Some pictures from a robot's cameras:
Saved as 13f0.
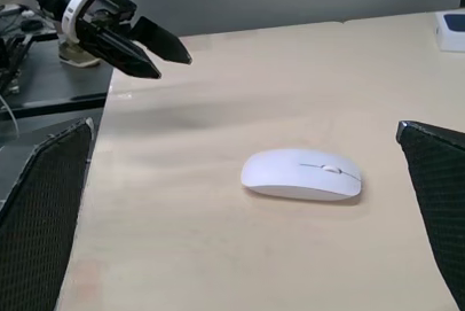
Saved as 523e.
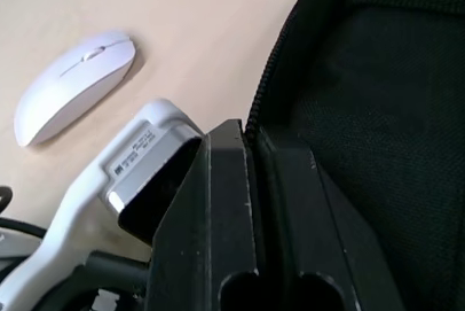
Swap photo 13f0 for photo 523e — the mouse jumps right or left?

left

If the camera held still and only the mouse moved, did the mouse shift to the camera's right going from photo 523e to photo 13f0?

yes

